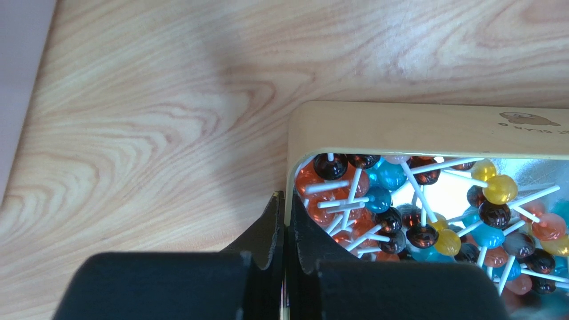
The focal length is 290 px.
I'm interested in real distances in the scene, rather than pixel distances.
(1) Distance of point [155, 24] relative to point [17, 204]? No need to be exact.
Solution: 13 cm.
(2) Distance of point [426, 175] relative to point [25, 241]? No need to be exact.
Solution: 23 cm.
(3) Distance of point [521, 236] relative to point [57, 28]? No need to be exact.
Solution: 25 cm.
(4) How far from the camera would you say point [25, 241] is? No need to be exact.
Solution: 17 cm.
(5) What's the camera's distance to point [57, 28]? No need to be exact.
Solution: 11 cm.
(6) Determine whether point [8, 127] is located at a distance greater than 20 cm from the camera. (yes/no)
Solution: No.
